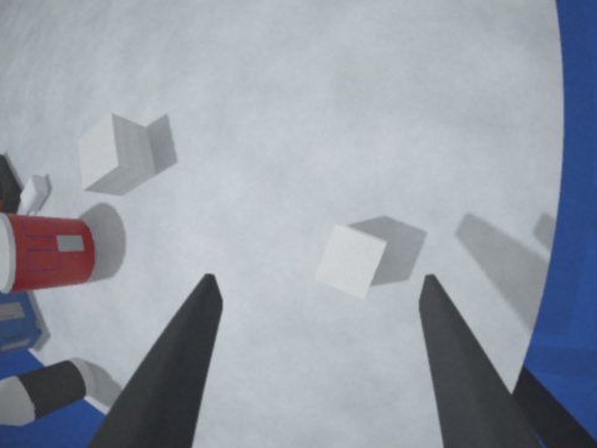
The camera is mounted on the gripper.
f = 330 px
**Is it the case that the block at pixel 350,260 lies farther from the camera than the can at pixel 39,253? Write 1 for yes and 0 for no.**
0

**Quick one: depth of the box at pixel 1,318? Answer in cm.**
30.2

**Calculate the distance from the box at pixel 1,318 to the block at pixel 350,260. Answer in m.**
0.453

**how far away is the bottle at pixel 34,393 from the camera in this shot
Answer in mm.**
237

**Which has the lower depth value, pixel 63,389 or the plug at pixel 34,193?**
pixel 63,389

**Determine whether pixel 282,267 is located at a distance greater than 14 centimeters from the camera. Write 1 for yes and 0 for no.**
1

